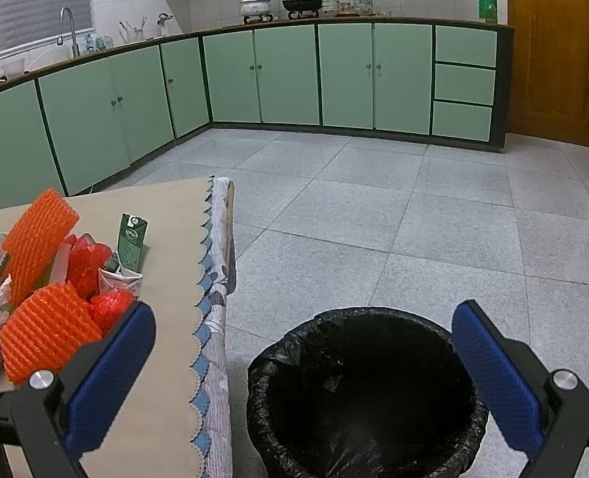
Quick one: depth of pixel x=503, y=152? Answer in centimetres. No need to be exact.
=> 185 centimetres.
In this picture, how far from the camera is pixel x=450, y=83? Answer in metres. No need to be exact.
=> 1.72 metres.
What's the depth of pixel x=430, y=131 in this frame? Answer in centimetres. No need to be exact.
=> 194 centimetres.
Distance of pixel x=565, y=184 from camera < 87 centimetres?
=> Nope.
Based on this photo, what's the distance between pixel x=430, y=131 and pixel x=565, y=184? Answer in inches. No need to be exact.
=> 34 inches.
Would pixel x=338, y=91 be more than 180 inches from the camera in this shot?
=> Nope.
